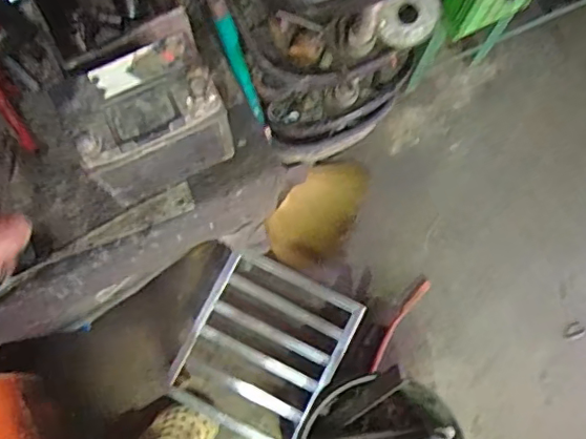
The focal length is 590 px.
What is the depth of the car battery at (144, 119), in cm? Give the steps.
Endpoints: (77, 152), (217, 90)
Physical size ≈ 21.5 cm
Size in the image = √((217 - 77)² + (152 - 90)²) = 153 px
Depth = focal length × physical size / size in the image = 590 × 21.5 / 153 = 82.9 cm
